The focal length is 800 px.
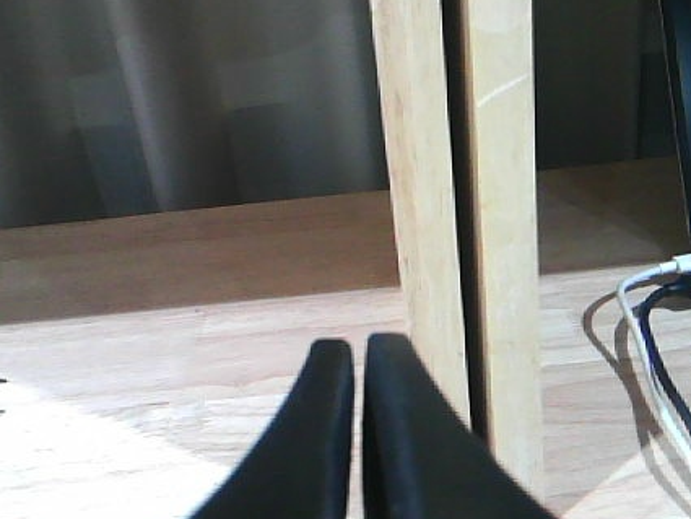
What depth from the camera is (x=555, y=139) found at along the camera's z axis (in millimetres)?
607

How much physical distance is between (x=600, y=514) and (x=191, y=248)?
309mm

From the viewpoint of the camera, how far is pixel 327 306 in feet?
1.462

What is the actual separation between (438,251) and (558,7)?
39.0cm

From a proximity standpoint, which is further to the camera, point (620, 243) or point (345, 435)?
point (620, 243)

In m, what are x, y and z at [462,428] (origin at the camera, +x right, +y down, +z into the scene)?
(0.013, 0.019, 0.092)

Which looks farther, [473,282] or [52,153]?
[52,153]

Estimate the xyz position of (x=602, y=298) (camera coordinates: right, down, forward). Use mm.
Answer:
(133, 20, 420)

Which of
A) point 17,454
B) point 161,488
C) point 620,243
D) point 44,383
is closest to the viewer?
point 161,488

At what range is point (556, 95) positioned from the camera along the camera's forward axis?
59.4cm

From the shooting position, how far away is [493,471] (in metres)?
0.083

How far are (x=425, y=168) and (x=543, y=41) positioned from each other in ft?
1.295

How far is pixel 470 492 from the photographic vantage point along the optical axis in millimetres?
79

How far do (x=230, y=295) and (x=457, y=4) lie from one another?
0.288 metres

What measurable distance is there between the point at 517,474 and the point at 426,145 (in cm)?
13.2

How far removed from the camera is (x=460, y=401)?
0.880 feet

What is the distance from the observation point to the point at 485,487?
8.0 centimetres

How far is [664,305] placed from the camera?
1.343 feet

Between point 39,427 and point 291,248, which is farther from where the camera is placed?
point 291,248

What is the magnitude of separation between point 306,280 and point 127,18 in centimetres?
25.5

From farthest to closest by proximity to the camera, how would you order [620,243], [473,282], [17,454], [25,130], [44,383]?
[25,130] → [620,243] → [44,383] → [17,454] → [473,282]

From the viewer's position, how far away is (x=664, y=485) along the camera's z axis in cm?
31.6

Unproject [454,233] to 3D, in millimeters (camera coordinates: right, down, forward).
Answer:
(32, -8, 237)
